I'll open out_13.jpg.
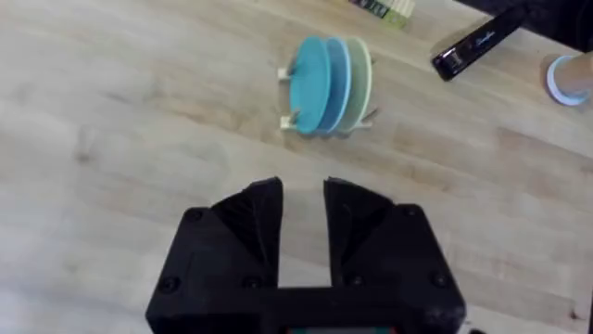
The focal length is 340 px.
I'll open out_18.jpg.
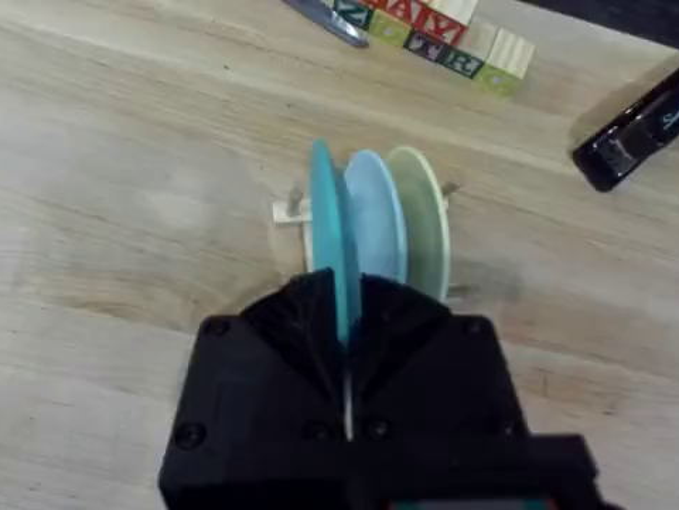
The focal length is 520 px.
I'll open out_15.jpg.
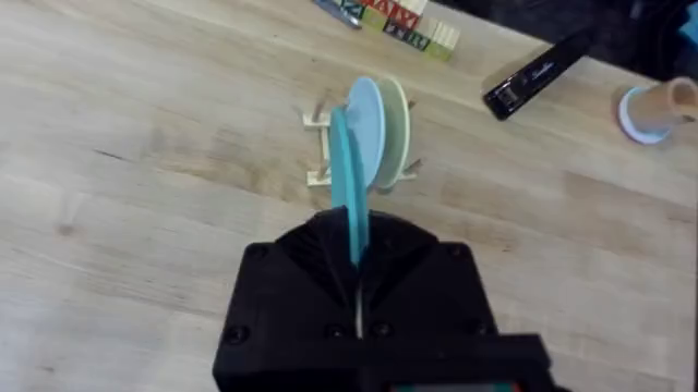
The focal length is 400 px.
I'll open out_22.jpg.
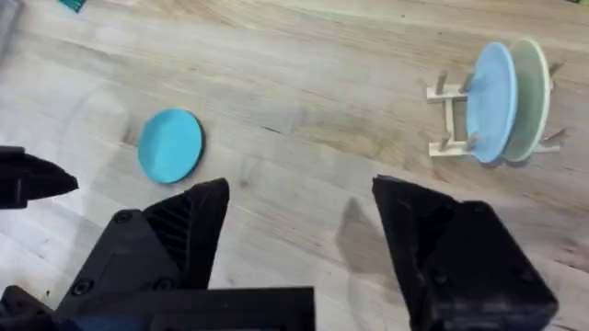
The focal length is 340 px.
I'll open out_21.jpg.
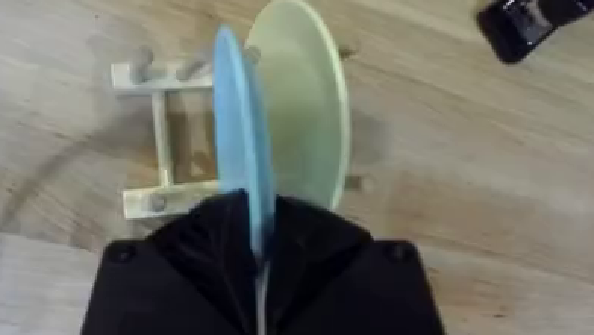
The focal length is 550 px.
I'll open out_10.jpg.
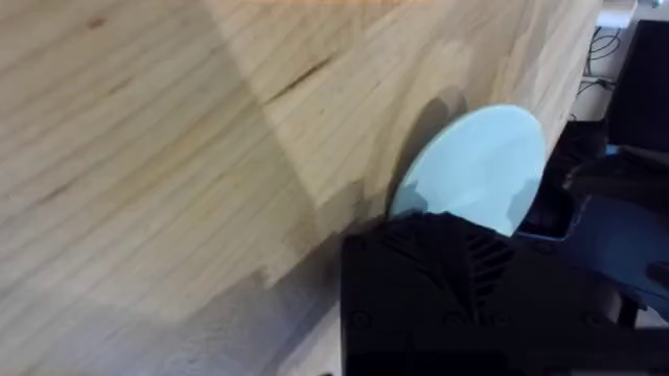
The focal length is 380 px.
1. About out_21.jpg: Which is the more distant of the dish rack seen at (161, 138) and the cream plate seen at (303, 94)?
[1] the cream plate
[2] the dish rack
[2] the dish rack
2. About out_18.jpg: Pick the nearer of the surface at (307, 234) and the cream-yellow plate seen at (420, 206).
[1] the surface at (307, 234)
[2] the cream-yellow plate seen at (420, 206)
[2] the cream-yellow plate seen at (420, 206)
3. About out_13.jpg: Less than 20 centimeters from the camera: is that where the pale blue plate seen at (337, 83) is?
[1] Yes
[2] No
[2] No
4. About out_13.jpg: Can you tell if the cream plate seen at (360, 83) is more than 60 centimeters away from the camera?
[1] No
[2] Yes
[1] No
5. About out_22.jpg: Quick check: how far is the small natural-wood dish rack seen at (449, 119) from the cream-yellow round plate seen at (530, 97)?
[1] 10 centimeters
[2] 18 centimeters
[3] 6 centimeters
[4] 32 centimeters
[1] 10 centimeters
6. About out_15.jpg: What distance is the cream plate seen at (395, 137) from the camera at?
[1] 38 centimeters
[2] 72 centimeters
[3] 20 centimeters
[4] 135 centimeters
[1] 38 centimeters
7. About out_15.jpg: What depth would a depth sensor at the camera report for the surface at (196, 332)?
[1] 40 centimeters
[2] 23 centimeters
[1] 40 centimeters
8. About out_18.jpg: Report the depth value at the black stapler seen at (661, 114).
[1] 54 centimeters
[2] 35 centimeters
[2] 35 centimeters
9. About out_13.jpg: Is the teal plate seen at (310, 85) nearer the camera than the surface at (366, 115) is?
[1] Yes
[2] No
[1] Yes
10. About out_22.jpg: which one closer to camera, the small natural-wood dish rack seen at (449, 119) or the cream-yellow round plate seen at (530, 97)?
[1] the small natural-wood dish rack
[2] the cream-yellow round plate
[2] the cream-yellow round plate
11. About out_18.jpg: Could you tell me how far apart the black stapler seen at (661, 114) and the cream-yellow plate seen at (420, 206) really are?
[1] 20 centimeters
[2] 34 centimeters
[1] 20 centimeters
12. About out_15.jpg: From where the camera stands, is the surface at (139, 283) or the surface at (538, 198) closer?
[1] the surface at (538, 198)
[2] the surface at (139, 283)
[2] the surface at (139, 283)
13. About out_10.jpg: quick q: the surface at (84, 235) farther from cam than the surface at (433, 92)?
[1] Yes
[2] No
[2] No
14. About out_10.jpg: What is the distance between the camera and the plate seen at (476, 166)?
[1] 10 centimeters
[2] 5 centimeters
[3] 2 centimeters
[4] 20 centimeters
[4] 20 centimeters
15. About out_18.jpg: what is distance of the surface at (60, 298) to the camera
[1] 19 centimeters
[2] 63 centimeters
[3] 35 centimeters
[3] 35 centimeters
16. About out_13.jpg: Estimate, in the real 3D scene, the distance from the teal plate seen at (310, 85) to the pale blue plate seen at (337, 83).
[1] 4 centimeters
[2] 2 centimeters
[1] 4 centimeters
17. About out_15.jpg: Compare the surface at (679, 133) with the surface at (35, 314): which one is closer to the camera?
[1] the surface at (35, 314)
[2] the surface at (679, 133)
[1] the surface at (35, 314)
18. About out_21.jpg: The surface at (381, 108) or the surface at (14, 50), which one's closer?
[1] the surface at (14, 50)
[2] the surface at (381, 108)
[1] the surface at (14, 50)
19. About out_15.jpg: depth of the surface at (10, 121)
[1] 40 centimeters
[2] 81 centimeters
[1] 40 centimeters
